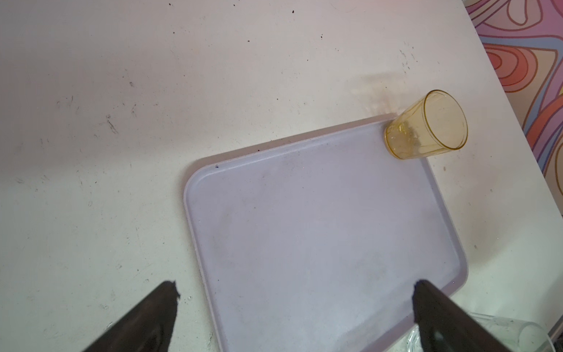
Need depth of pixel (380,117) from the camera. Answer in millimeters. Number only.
405

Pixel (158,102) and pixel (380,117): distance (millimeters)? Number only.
336

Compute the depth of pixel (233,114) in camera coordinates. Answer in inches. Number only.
12.6

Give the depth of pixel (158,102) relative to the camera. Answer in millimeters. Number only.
293

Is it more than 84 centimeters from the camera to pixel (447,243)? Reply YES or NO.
NO

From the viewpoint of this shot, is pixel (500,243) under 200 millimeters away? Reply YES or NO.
NO

